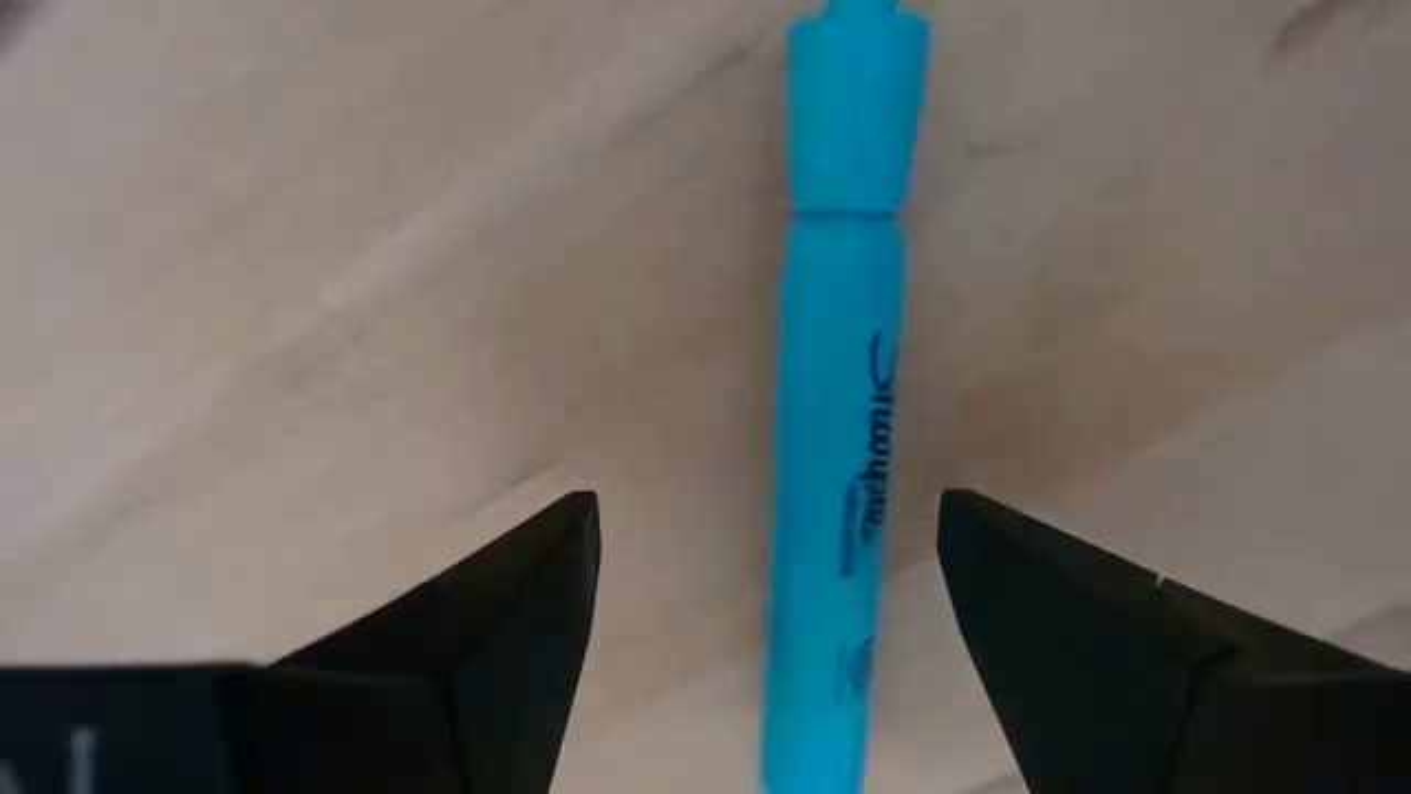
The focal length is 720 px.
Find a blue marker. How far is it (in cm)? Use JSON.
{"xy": [854, 47], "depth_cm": 9.3}
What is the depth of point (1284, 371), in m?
0.111
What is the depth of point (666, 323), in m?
0.119
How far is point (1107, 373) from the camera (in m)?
0.114
